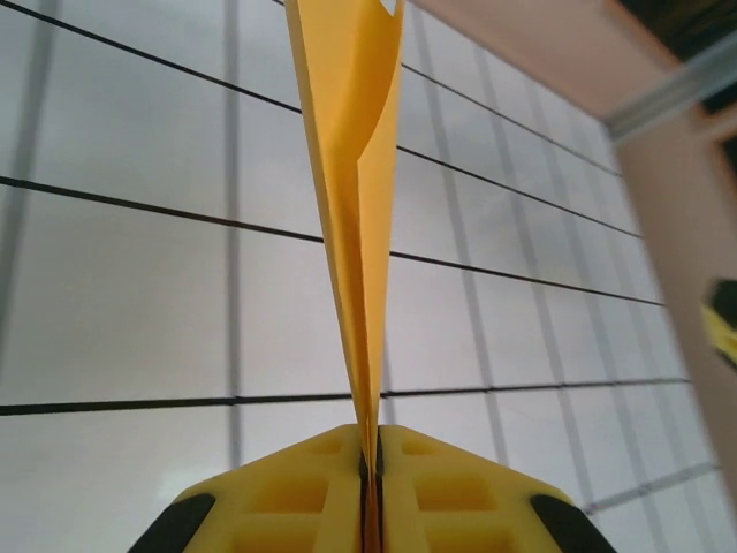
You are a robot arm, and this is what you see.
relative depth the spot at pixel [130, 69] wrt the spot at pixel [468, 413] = -6.9 cm
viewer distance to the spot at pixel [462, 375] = 33.5 cm
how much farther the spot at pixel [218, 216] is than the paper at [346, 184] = 18.9 cm
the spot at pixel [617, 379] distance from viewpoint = 47.1 cm
